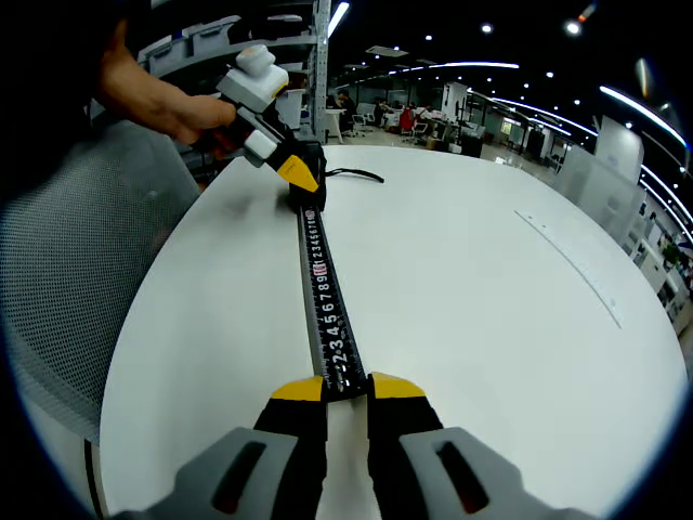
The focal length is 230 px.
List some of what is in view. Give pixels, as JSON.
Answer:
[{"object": "case", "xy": [312, 165]}]

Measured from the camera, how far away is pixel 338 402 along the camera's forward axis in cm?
11.4

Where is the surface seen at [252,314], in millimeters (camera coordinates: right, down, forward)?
(-76, 36, 164)

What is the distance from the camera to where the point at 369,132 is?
4844 millimetres

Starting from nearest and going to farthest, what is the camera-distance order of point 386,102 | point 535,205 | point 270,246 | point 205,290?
1. point 205,290
2. point 270,246
3. point 535,205
4. point 386,102

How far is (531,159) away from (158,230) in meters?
7.037

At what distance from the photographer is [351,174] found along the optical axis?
0.411 m

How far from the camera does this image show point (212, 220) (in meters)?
0.272

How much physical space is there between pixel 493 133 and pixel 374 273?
6.890 m

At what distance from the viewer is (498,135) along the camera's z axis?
4.564 m

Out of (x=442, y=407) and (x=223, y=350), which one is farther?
(x=223, y=350)

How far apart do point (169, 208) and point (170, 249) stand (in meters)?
0.109

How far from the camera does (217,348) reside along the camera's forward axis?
138 millimetres

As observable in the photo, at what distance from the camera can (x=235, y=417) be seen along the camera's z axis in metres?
0.104

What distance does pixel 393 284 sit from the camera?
7.73 inches

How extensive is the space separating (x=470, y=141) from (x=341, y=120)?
275.9 centimetres

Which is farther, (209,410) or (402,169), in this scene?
(402,169)

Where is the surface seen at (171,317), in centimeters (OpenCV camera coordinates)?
(-15.6, 4.3, 15.1)
